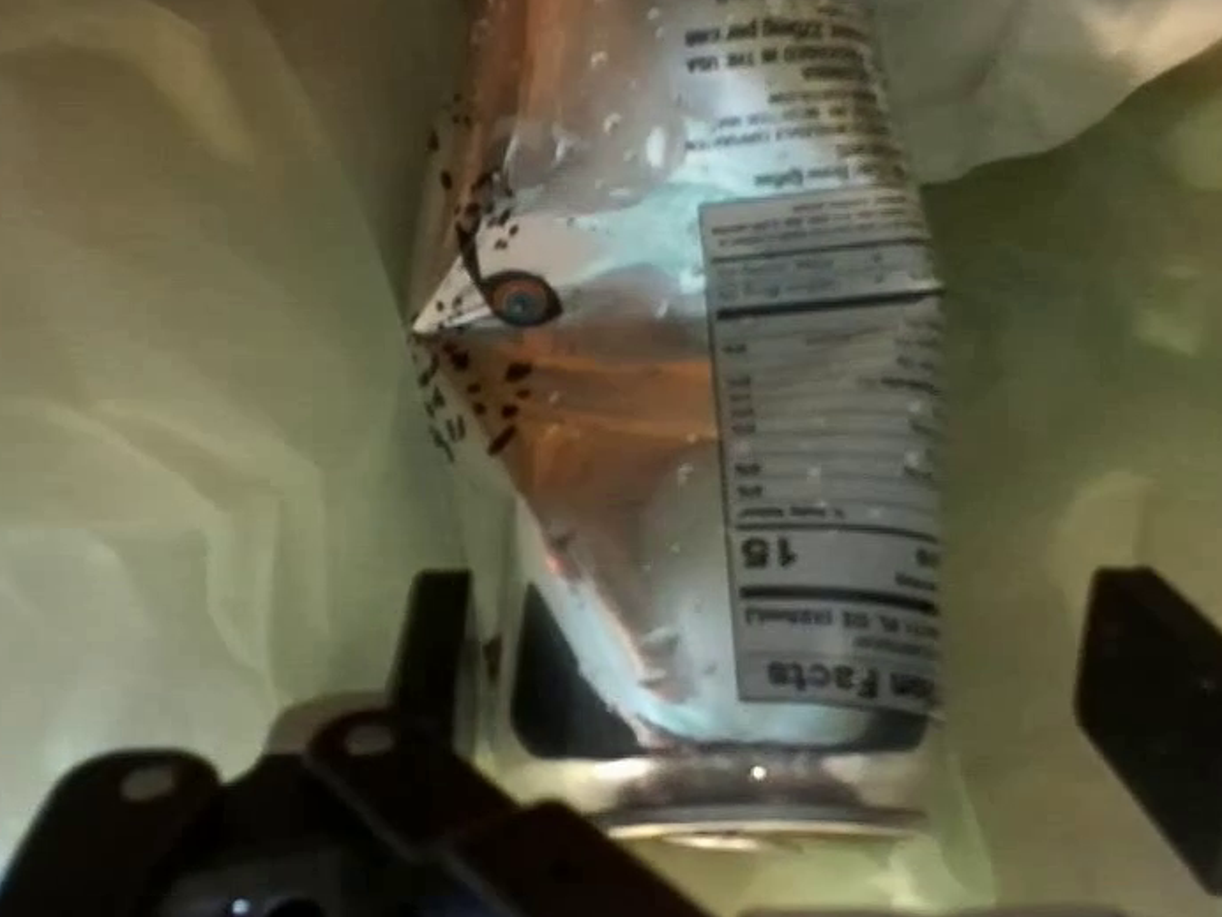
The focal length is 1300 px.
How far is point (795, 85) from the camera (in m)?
0.155
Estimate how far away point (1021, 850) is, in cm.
16.2
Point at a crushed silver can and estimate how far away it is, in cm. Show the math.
Pixel: (675, 283)
Endpoints: (412, 331), (940, 331)
Apparent size = 940 - 412 = 528 px
Actual size: about 6.4 cm
Distance = focal length * actual size / apparent size = 1300 * 6.4 / 528 = 15.8 cm
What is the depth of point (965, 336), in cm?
21.0
